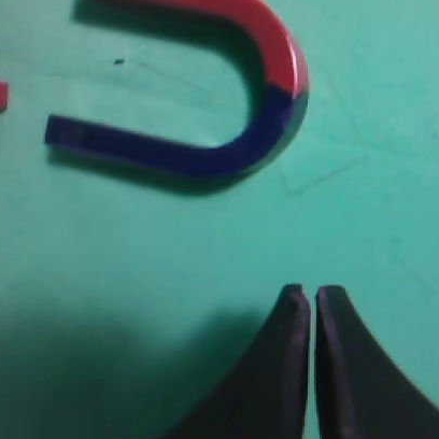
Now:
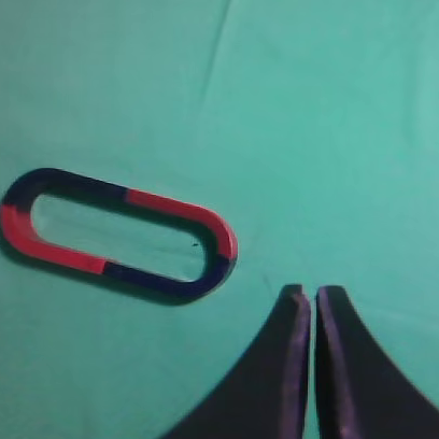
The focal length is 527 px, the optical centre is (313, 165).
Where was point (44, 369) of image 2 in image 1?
out of view
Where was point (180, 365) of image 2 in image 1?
[134, 257]
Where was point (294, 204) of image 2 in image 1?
out of view
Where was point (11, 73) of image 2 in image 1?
out of view
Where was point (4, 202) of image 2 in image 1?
out of view
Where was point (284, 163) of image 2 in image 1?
out of view
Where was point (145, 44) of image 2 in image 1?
out of view
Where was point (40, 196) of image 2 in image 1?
out of view
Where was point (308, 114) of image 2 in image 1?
out of view
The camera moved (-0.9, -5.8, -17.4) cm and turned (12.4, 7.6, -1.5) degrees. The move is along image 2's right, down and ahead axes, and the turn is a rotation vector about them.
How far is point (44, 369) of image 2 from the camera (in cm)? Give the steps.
Match in image 1: out of view, so can't triangulate
Depth ≈ 36.2 cm
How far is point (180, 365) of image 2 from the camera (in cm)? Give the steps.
Match in image 1: (134, 257)
Lens distortion: small
Without the rotation = (134, 257) rotated by (-12.4, -7.6, 1.5) degrees = (32, 384)
Disparity in x = 32 - 180 = -148 px
Pixels from centre = 32 - 313 = -281 px
Depth = (focal length × move right - pixels from centre × move ahead) / disparity = (527 × (-0.9) - (-281) × (-17.4)) / (-148) = (-474.3 - 4889.4) / (-148) = -5363.7 / (-148) = 36.2 cm
